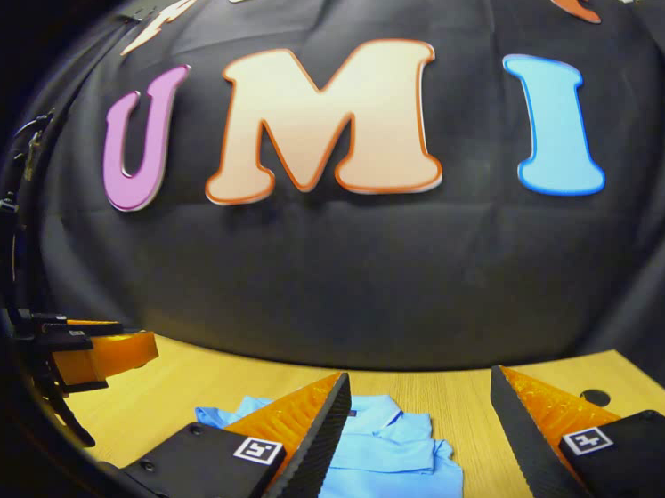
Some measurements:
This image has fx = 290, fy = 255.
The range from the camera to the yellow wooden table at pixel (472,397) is 32.3 centimeters.
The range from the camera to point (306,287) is 42.1 centimeters.
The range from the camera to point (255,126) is 38.0 centimeters.
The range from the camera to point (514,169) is 32.9 centimeters.
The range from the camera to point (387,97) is 35.1 centimeters.
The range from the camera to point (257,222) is 41.2 centimeters.
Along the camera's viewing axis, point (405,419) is 30.3 centimeters out.
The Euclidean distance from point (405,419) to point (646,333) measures 60.7 centimeters.
